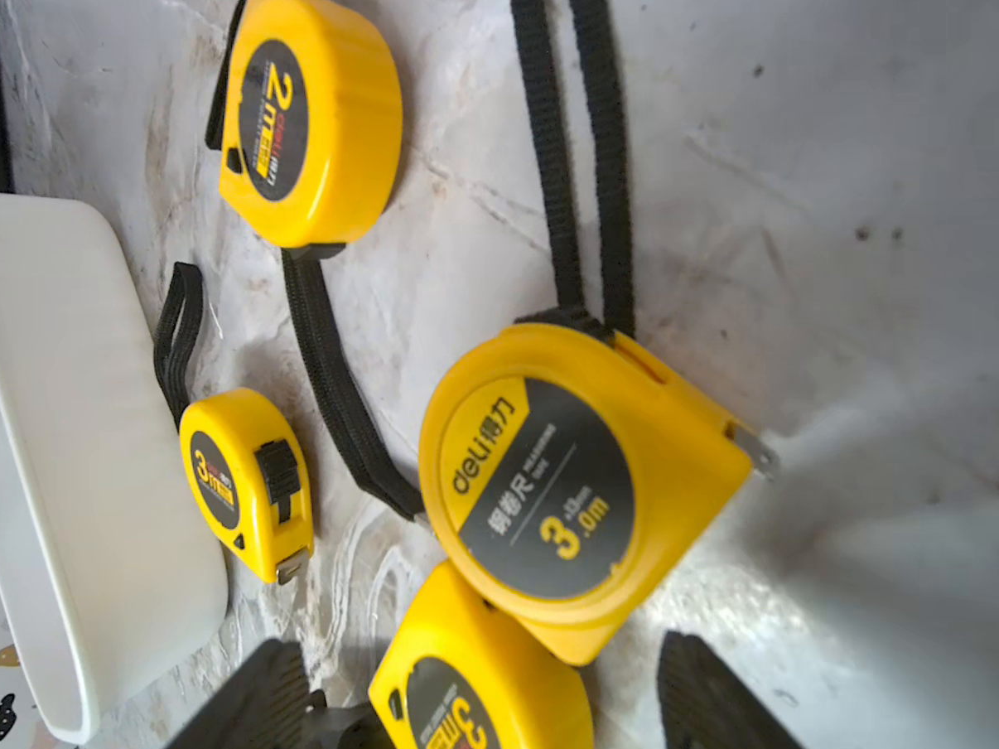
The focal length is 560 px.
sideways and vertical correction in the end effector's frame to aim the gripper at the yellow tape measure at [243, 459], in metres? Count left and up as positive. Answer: (+0.078, -0.022)
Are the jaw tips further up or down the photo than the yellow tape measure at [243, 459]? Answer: down
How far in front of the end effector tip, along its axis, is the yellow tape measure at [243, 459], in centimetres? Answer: 8.2
